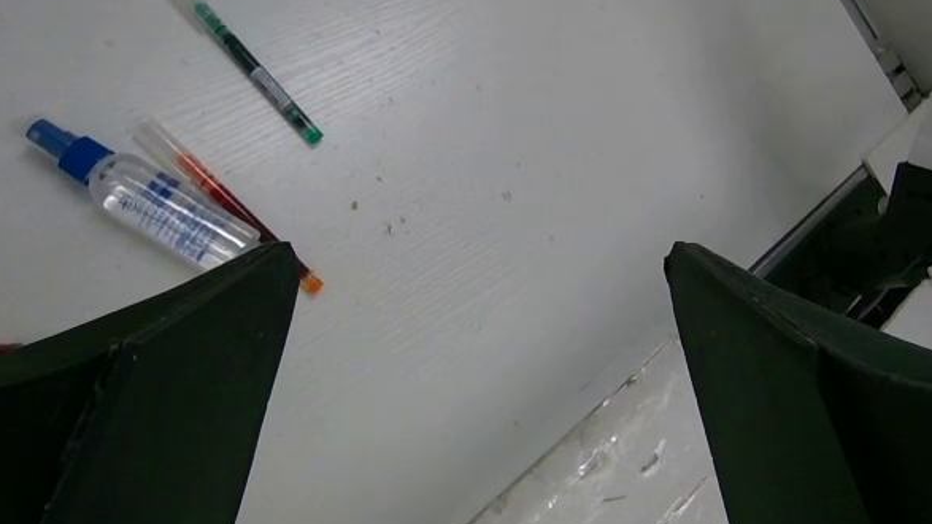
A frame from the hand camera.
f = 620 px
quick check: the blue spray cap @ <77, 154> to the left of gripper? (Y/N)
Y.
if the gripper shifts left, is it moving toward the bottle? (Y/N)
Y.
